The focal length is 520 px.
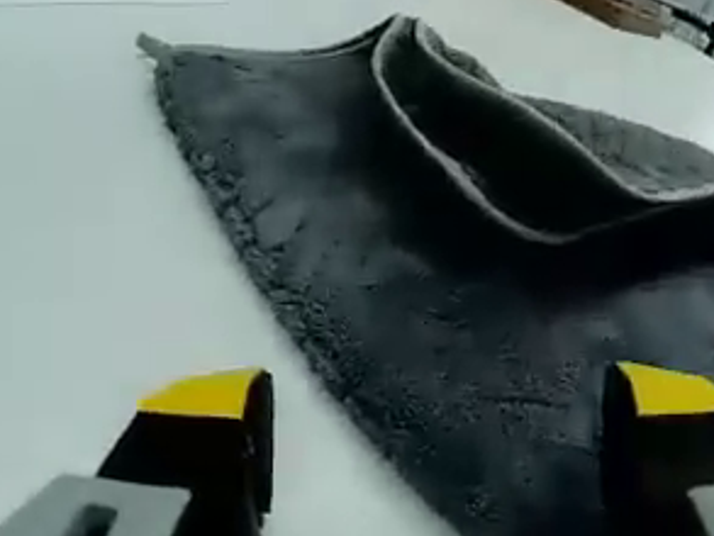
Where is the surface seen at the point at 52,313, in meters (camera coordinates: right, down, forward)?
(-0.103, 0.021, 0.153)

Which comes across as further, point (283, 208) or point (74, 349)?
point (283, 208)

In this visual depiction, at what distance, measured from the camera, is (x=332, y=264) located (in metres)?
0.183

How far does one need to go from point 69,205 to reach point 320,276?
0.112 m

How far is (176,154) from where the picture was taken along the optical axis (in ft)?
0.758

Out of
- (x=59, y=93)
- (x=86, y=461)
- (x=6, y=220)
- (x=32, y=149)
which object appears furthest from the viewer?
(x=59, y=93)

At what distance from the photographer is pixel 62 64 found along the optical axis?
0.909ft

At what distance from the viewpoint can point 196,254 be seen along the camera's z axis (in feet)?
0.619

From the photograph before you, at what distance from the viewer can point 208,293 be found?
176mm

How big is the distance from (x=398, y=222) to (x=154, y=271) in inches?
3.68

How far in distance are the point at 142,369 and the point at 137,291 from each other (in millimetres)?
33

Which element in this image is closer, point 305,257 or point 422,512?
point 422,512

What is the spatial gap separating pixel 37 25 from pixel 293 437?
1.179 ft

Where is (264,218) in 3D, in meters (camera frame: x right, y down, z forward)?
(-0.035, -0.018, 0.195)

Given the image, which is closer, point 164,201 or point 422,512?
point 422,512

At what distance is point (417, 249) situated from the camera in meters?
0.189

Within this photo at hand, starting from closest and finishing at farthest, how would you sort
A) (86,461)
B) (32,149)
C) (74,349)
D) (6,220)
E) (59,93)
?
1. (86,461)
2. (74,349)
3. (6,220)
4. (32,149)
5. (59,93)

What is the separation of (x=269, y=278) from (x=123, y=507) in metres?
0.113

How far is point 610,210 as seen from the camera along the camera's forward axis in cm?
18.2

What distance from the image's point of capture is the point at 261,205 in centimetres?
19.9

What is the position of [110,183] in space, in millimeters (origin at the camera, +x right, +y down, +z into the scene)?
(-110, -31, 210)

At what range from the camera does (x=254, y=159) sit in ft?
0.706

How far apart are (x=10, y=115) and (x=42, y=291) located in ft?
0.434
